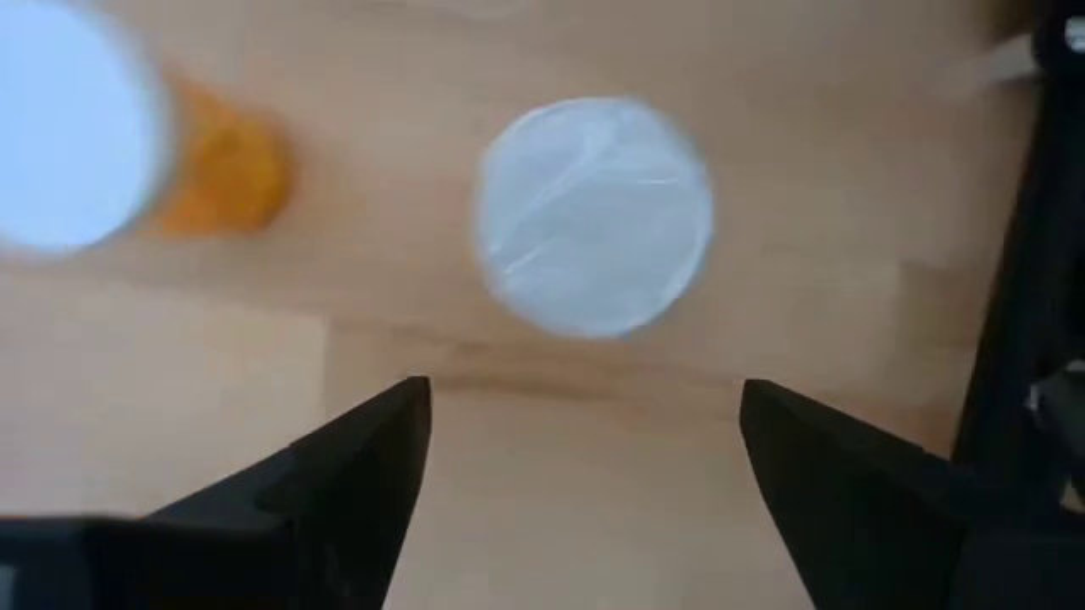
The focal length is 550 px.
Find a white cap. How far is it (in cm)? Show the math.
Position in the image: (592, 216)
Edge pixels: (593, 99), (593, 336)
Size in pixels = 336 - 99 = 237 px
True size ≈ 4.4 cm
Distance = focal length · true size / size in pixels = 550 · 4.4 / 237 = 10.2 cm
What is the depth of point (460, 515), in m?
0.175
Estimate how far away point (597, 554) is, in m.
0.179
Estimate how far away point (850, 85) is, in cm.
16.5
